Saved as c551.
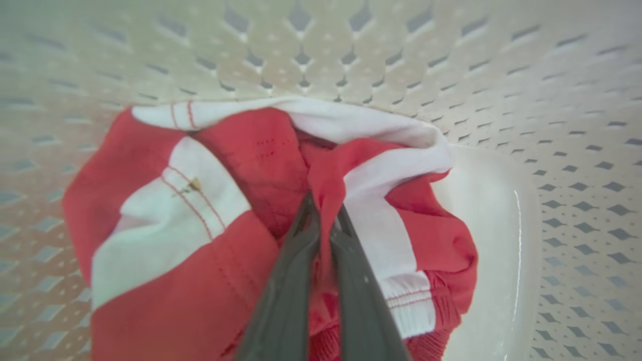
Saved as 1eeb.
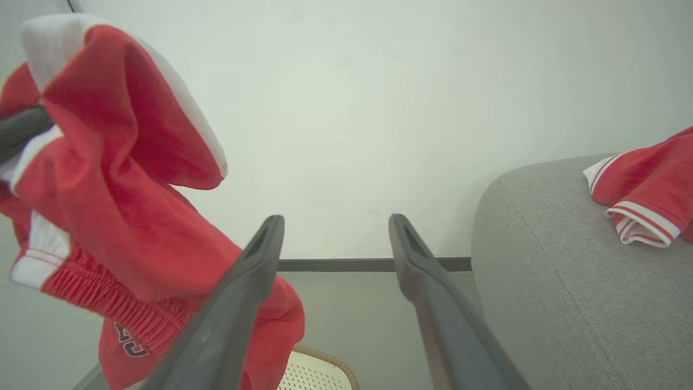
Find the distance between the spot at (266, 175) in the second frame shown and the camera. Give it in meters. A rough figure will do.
0.74 m.
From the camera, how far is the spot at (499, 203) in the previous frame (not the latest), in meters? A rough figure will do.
0.17 m.
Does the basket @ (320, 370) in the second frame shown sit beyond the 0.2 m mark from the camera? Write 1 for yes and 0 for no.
1
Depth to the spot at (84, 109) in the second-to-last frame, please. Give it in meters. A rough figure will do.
0.09 m.
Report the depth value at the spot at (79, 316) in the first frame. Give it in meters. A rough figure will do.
0.11 m.
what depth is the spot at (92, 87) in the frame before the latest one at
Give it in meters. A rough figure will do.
0.09 m.
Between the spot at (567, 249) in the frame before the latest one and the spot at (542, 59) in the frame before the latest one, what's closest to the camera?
The spot at (542, 59) in the frame before the latest one.
